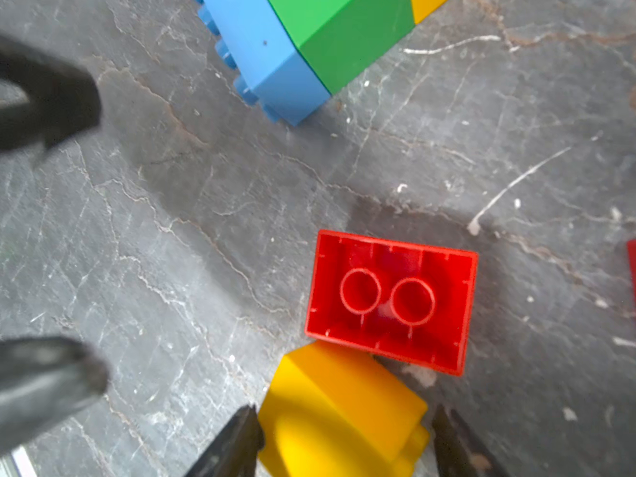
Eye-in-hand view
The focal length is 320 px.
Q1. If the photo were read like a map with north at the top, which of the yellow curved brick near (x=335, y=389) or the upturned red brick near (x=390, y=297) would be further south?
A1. the yellow curved brick

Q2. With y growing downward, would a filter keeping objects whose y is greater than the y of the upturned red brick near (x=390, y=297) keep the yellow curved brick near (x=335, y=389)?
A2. yes

